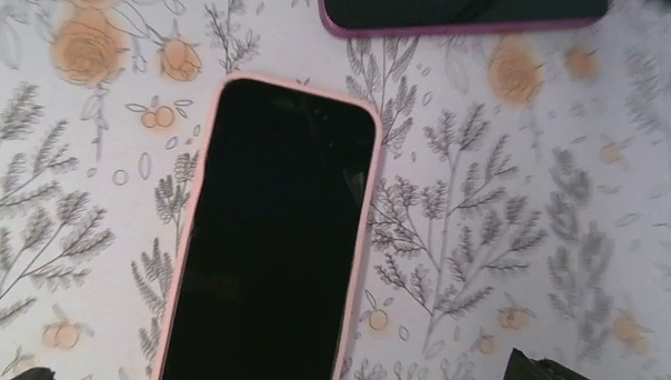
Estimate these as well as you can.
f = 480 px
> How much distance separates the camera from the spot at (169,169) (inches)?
Approximately 7.9 in.
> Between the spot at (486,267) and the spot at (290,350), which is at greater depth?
The spot at (486,267).
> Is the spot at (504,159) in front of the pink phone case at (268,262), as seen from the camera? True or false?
False.
